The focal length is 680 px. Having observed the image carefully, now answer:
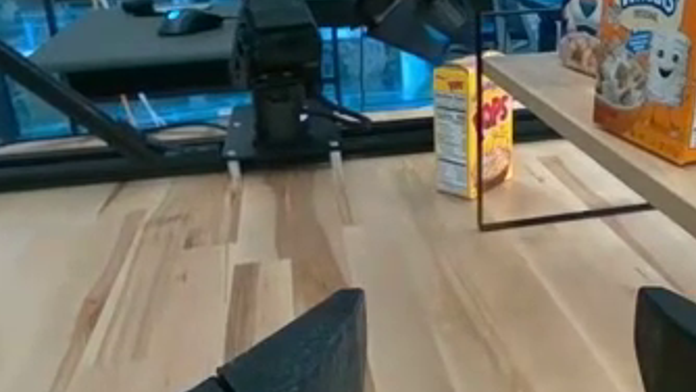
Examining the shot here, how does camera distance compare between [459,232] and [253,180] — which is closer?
[459,232]

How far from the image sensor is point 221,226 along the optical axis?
62.5 cm

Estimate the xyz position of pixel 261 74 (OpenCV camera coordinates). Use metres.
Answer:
(-0.087, -0.127, 0.725)

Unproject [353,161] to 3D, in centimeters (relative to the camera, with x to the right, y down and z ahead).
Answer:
(0.9, -3.8, 75.3)

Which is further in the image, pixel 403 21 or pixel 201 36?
pixel 201 36

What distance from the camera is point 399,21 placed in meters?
0.57

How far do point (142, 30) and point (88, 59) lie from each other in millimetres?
254

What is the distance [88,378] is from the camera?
0.43m

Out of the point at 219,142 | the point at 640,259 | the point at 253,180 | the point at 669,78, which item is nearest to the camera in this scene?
the point at 669,78

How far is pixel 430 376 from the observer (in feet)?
1.30

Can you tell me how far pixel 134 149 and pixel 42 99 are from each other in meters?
0.10

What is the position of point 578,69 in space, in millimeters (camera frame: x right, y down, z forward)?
(159, -87, 448)

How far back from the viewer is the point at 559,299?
1.506 ft

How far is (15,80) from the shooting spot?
2.346 ft

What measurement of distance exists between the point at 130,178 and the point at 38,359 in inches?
12.86

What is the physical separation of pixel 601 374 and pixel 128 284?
1.152ft

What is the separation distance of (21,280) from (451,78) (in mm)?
385

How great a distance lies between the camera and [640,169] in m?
0.28

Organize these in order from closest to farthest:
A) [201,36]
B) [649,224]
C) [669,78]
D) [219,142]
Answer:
[669,78], [649,224], [219,142], [201,36]

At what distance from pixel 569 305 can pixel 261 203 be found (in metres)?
0.32

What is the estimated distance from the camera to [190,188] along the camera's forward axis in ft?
2.34

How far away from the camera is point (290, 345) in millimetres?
85

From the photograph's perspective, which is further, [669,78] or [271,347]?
[669,78]
